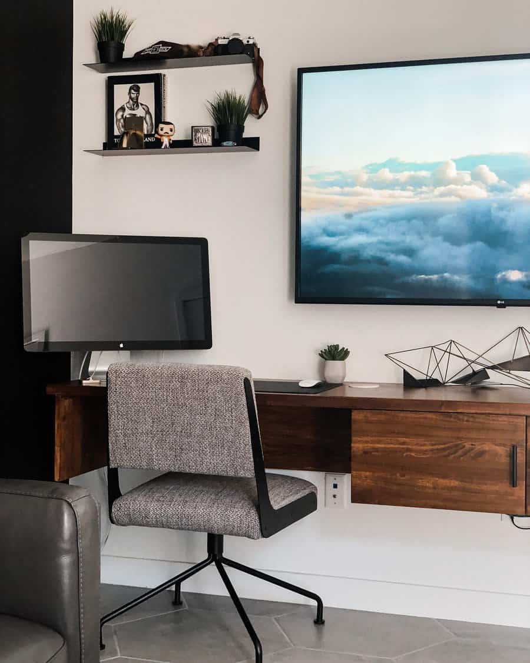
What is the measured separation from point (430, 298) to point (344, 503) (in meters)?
0.79

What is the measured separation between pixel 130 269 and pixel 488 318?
4.01ft

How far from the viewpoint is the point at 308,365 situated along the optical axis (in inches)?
105

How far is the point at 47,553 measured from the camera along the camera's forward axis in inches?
56.2

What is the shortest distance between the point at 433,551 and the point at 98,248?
1545 millimetres

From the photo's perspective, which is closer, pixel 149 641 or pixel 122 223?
pixel 149 641

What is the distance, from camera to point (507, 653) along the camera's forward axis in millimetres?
2271

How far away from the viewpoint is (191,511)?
207 cm

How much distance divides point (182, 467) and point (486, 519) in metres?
1.13

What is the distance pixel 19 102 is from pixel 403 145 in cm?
130

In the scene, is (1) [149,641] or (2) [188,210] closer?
(1) [149,641]

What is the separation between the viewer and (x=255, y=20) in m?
2.69

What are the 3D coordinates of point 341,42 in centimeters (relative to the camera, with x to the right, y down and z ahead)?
(27, -101, 261)

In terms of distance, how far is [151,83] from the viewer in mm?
2789

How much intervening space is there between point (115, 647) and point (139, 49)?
2.11 meters

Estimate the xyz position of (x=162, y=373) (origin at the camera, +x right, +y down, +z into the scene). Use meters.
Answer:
(-0.27, 0.11, 2.00)

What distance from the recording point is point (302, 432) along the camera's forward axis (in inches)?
104

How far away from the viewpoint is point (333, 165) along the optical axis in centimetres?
258

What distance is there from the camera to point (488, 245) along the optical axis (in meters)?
2.43

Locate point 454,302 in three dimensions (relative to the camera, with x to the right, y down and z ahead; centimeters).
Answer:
(63, -10, 246)
